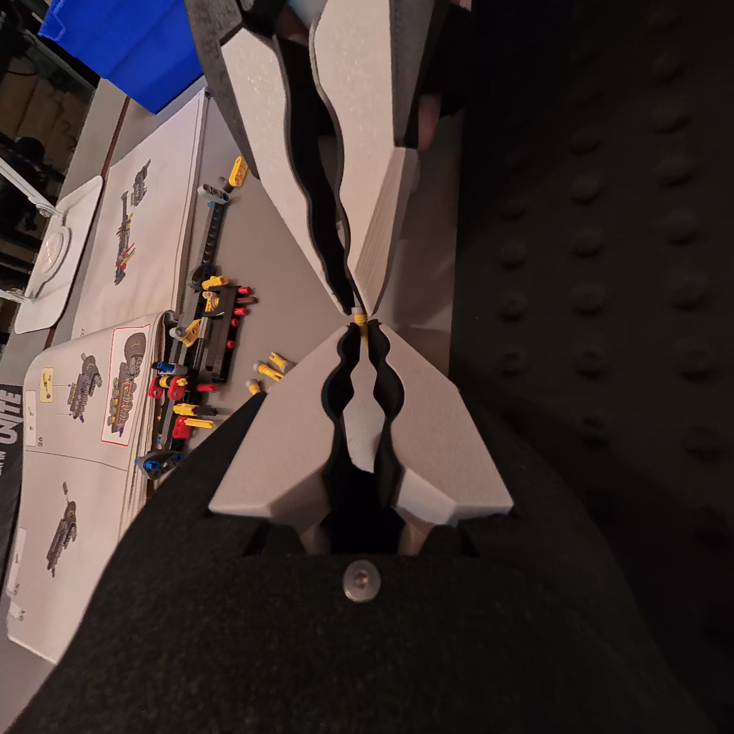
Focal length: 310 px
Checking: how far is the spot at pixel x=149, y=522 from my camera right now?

Estimated at 0.062 m.

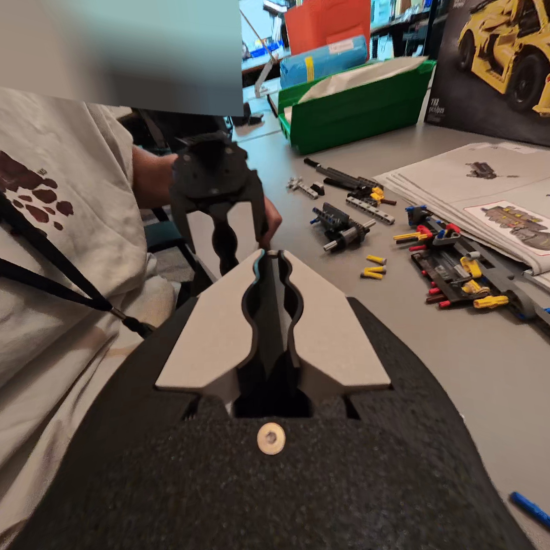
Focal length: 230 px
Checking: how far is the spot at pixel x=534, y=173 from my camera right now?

Estimated at 0.303 m.

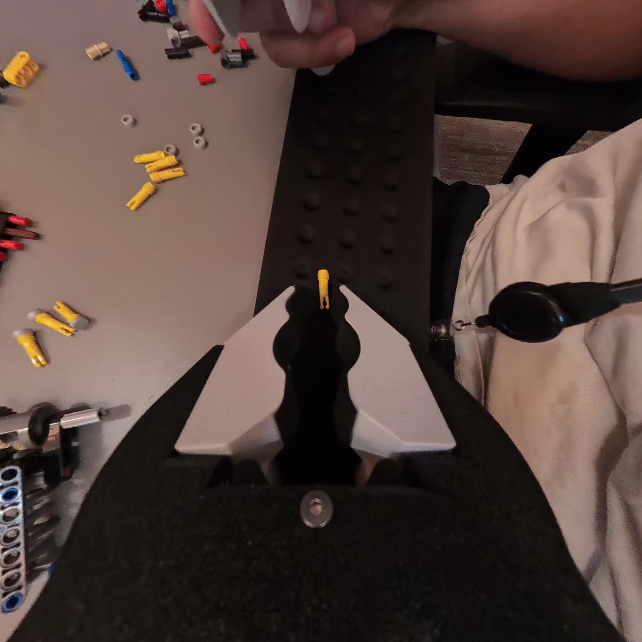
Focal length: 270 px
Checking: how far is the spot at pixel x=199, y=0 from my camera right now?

Estimated at 0.105 m.

